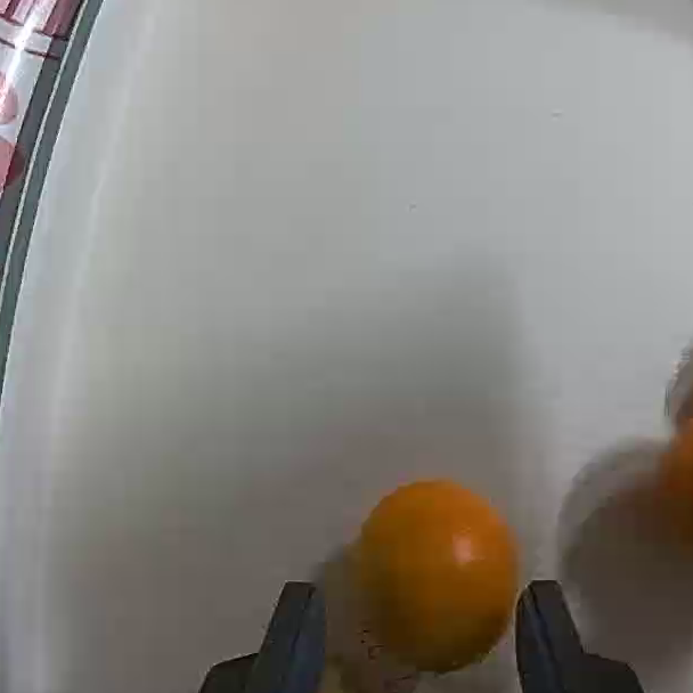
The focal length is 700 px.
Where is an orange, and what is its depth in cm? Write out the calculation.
Position in the image: (431, 557)
Edges: (410, 483), (469, 662)
Apparent span = sqrt((469 - 410)**2 + (662 - 483)**2) = 188 px
True span ~ 3.5 cm
Distance = focal length * true span / apparent span = 700 * 3.5 / 188 = 13.0 cm
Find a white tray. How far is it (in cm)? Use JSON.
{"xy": [424, 131], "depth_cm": 16.2}
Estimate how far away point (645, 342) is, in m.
0.165
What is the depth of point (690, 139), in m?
0.169
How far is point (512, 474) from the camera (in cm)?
16.0
